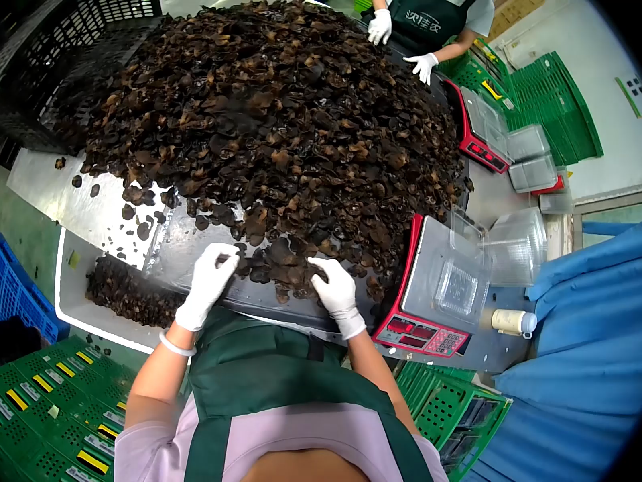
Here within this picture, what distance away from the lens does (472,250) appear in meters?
0.556

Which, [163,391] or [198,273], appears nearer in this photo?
[163,391]

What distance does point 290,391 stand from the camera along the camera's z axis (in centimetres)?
21.2

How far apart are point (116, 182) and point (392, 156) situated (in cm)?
64.6

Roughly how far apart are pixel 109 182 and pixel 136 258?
0.205 meters

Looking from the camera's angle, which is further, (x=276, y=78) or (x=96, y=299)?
(x=96, y=299)

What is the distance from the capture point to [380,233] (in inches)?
21.29

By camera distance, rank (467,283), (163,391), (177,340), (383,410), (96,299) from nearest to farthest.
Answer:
(383,410) < (163,391) < (177,340) < (467,283) < (96,299)

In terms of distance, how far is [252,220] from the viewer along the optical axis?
1.606 feet

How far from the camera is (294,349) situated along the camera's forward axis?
38.0cm

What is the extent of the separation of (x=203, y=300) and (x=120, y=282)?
72.3cm

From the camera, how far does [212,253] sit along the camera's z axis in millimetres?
398

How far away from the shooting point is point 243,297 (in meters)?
0.485

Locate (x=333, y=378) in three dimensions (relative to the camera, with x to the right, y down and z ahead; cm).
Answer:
(1.6, 15.0, 24.2)

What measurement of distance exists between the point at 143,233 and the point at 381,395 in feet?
1.738

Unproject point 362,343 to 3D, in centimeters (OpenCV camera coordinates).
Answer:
(8.0, 18.8, 42.5)

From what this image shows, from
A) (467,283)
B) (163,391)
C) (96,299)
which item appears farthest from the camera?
(96,299)

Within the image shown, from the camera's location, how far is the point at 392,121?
1.738 feet

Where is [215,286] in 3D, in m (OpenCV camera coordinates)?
(-0.171, 0.075, 0.375)

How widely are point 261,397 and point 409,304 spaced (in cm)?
37.4

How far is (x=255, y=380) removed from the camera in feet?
0.725

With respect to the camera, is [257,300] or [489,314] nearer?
[257,300]

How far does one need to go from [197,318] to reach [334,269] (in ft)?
0.869
